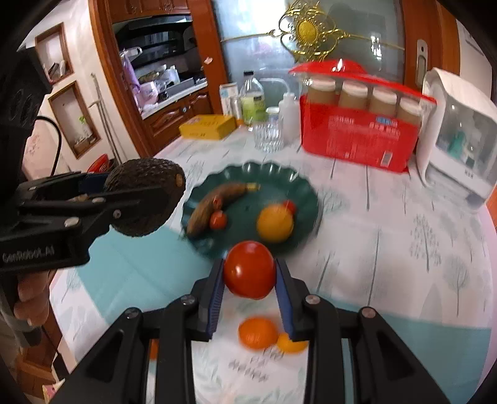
What's the smooth round yellow-orange fruit's width (meters)? Return JSON.
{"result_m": 0.054}
How far is the dark green scalloped plate @ (298, 183) to the glossy red carton @ (357, 140) (meters)? Return JSON.
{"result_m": 0.180}
Estimate the camera's range to the glossy red tomato. Give it in meters. Return JSON.
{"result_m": 0.103}
Quick one: the flat yellow box or the smooth round yellow-orange fruit, which is farther out from the camera? Return JSON.
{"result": "flat yellow box"}
Can you tell how far the glossy red carton is from the camera (meters)? Return JSON.
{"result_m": 0.349}
